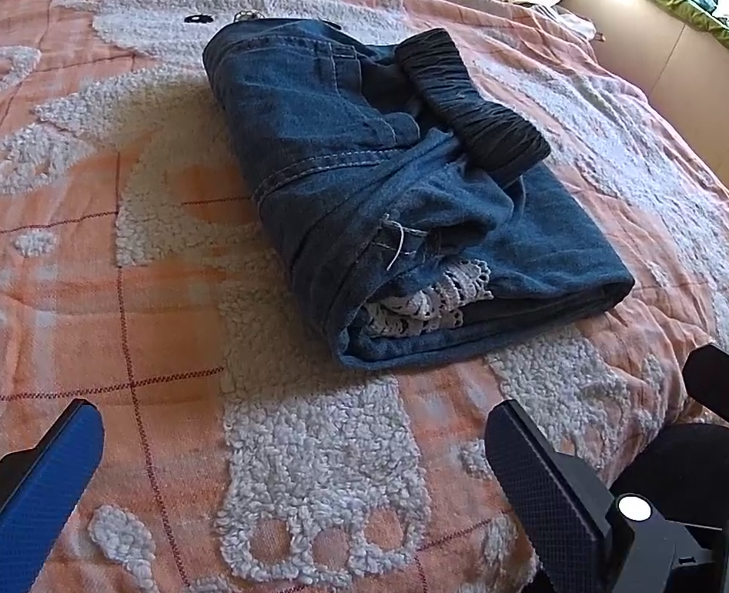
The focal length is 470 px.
Seen from the camera, the blue denim pants @ (330,149) lies at a depth of 166mm.
Comparing how far the surface at (183,413) and the dark ribbed waistband @ (476,111) are from the camera, the farther is the dark ribbed waistband @ (476,111).
Looking through the camera, the surface at (267,93) is about 183mm away.
